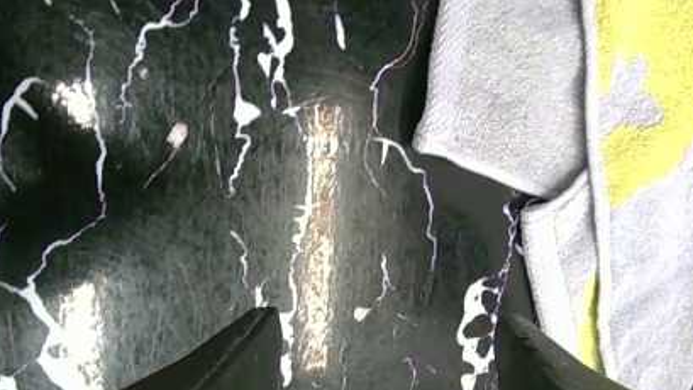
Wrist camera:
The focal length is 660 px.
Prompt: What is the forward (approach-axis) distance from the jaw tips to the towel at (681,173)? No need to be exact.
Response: roughly 6 inches

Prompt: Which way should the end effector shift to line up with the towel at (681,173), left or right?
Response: right

